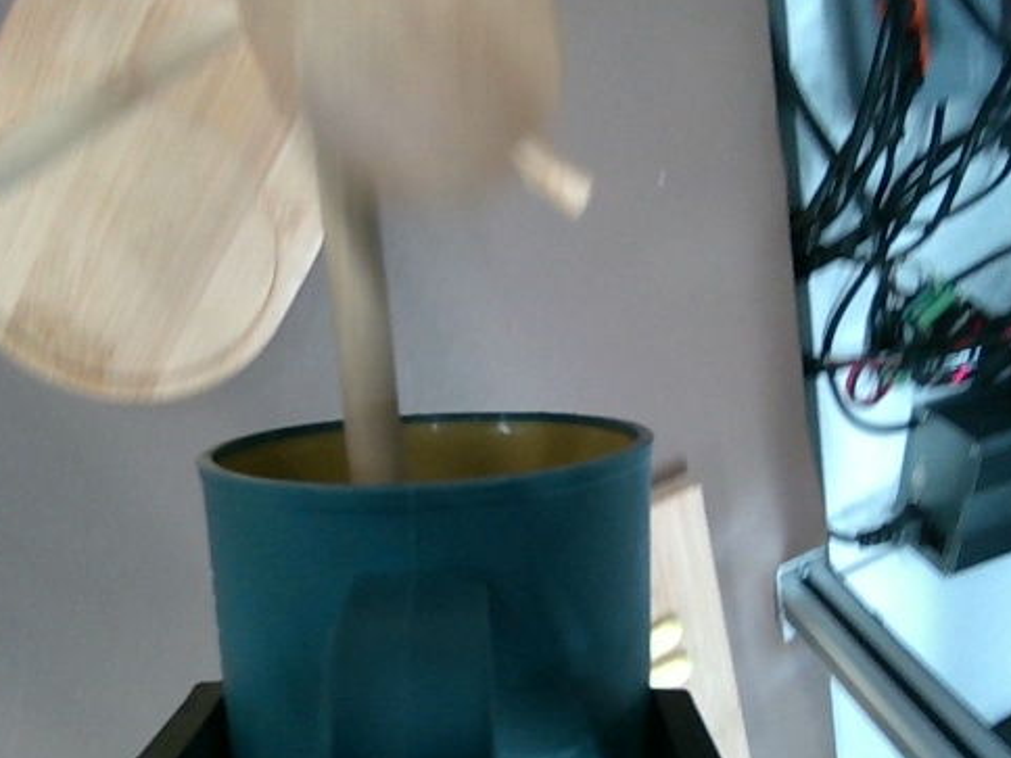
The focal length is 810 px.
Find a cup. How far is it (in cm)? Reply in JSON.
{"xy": [433, 631], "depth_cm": 9.8}
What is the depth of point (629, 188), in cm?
39.8
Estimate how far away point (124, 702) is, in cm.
46.3
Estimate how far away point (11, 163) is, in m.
0.303
